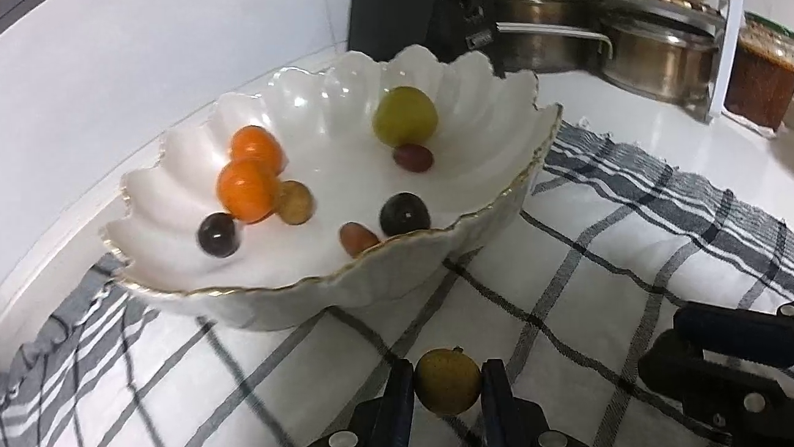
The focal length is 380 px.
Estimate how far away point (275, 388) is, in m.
0.158
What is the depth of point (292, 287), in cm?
11.7
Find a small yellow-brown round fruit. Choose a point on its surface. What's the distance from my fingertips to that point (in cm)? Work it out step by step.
Where the fingertips would meet: pixel (446, 372), depth ≈ 13.1 cm
Small yellow-brown round fruit: pixel (447, 381), depth ≈ 11.2 cm
Ahead = object depth - fingertip depth = 11.2 - 13.1 = -1.9 cm
Right of the fingertips ≈ 0.0 cm
Down from the fingertips ≈ -0.2 cm
Straight-line distance = sqrt(ahead^2 + right^2 + down^2) = sqrt((-1.9)^2 + 0.0^2 + (-0.2)^2) = 1.9 cm
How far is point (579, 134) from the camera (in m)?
0.292
